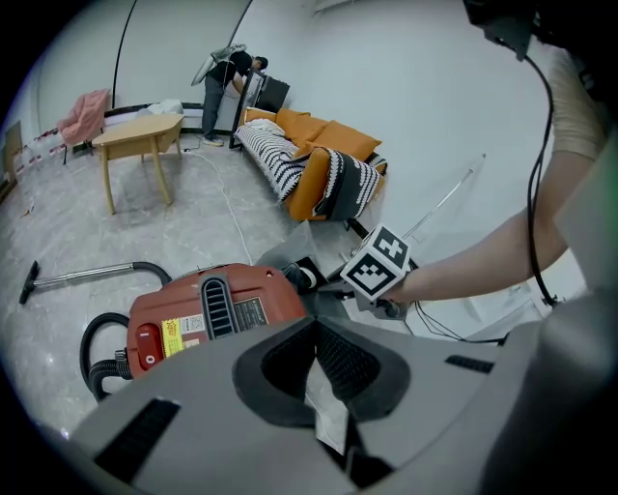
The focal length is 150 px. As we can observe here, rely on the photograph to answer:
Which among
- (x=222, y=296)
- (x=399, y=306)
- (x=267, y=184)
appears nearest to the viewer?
(x=222, y=296)

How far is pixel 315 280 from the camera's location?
336mm

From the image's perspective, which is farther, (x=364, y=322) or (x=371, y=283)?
(x=364, y=322)

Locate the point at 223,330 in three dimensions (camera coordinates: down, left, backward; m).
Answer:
(0.087, 0.093, -0.127)

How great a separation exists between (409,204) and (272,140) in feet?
3.96

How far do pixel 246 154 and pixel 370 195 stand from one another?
65.34 inches

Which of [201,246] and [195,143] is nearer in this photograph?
[201,246]

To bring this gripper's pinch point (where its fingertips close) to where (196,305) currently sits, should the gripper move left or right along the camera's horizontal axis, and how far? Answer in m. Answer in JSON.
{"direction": "left", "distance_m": 0.157}

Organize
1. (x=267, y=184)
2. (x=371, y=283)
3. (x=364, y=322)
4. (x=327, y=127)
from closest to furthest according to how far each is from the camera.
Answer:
(x=371, y=283) < (x=364, y=322) < (x=327, y=127) < (x=267, y=184)

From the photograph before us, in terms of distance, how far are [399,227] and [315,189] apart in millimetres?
753

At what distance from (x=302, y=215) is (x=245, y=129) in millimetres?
1372

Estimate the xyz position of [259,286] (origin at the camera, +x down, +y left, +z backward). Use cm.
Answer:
(5.8, 7.8, -20.2)

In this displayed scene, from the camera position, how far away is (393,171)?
970 millimetres

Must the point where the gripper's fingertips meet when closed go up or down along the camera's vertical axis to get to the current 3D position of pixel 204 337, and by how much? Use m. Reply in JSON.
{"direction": "down", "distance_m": 0.054}

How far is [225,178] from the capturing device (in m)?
1.10

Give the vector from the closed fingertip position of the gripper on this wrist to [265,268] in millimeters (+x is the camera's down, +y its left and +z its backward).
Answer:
(-19, 85, -120)

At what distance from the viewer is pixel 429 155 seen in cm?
74.4

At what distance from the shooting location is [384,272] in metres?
0.18

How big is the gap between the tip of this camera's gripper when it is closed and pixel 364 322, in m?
0.78

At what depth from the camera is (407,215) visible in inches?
38.02

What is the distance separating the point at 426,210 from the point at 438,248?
0.28m

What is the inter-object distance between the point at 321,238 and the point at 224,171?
110.1 centimetres

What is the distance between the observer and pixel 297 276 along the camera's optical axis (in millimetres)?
276

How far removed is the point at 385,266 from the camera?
17.4 cm

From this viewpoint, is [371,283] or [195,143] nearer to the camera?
[371,283]

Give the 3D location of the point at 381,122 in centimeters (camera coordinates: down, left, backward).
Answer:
(-101.5, -56.1, -91.2)

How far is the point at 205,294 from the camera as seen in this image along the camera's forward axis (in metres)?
0.14
